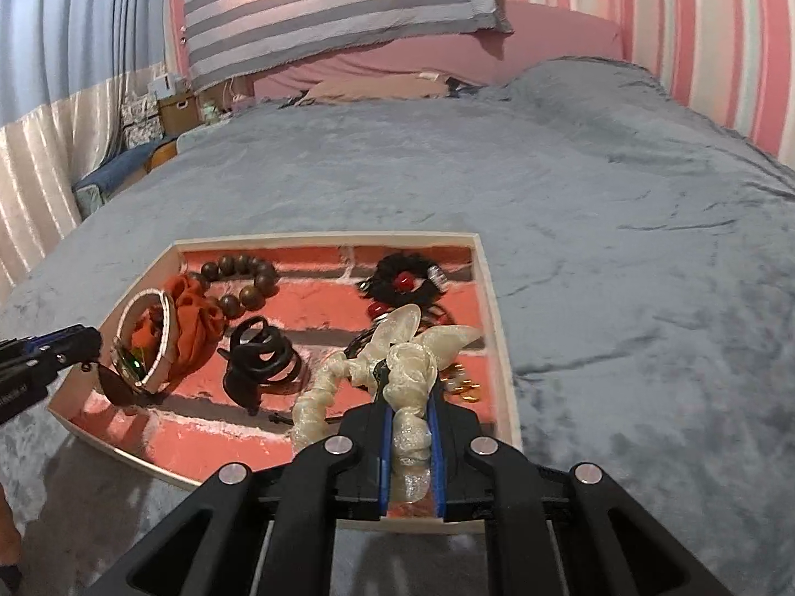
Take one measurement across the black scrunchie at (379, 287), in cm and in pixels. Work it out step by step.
Actual size ≈ 6.9 cm
Opposite edges: (365, 279), (447, 281)
Apparent size = √((447 − 365)² + (281 − 279)²) = 82 px
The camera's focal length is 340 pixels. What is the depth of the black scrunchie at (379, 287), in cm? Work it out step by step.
Depth = focal length × actual size ÷ apparent size = 340 × 6.9 ÷ 82 = 28.6 cm
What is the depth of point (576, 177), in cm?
50.8
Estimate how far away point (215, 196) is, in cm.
51.1
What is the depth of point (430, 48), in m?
1.341
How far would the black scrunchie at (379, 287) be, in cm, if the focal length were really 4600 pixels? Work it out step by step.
Depth = focal length × actual size ÷ apparent size = 4600 × 6.9 ÷ 82 = 387.1 cm
